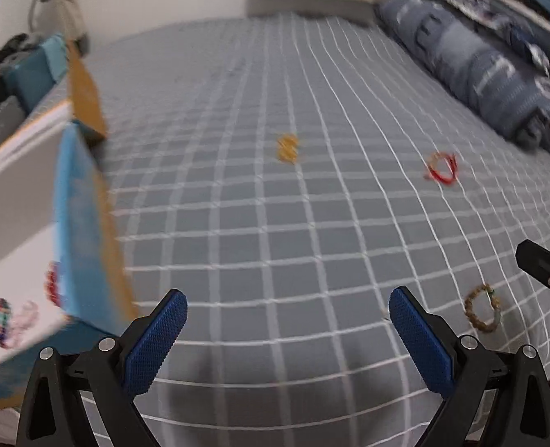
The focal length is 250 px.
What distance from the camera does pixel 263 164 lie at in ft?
1.034

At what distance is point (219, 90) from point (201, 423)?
0.551m

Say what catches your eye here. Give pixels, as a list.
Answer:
- red cord bracelet (442, 167)
- multicolour bracelet (1, 319)
- white box (11, 216)

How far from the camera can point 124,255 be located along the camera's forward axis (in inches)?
9.37

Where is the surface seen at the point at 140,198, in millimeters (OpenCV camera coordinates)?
(-169, -31, 282)

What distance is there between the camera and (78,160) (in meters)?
0.193

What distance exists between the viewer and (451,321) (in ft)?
0.626

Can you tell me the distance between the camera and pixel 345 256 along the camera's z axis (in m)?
0.239

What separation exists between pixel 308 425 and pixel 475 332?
0.187m

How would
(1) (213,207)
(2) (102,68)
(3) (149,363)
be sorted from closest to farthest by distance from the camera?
(3) (149,363)
(1) (213,207)
(2) (102,68)

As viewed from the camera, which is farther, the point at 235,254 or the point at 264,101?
the point at 264,101

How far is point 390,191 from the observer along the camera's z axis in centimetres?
29.0

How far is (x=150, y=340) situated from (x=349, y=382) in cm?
15.9

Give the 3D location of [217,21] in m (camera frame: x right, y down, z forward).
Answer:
(-0.257, -0.856, 0.799)

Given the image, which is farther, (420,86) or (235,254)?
(420,86)

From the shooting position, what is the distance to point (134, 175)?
0.307 meters

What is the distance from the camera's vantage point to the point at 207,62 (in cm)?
60.7

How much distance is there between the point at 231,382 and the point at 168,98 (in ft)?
1.758
